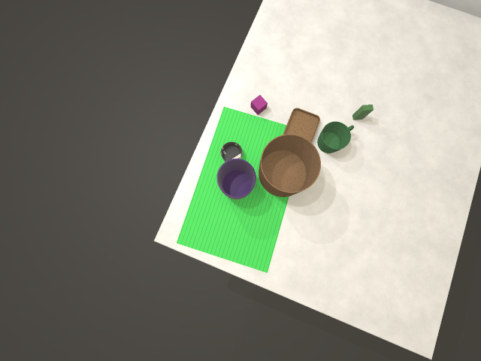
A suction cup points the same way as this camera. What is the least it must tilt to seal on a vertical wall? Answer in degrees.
80
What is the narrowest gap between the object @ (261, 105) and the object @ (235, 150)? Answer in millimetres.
121
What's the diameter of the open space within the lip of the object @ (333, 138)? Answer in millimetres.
81
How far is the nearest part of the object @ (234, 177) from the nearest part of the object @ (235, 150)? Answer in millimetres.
13
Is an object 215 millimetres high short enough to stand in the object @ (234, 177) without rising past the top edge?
no
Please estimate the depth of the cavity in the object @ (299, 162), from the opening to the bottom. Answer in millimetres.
127
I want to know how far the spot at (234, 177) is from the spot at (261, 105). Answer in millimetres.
232
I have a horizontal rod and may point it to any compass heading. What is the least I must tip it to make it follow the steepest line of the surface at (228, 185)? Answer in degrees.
1
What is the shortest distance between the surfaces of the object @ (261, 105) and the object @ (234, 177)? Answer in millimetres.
182
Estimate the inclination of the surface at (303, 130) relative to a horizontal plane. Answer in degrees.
0
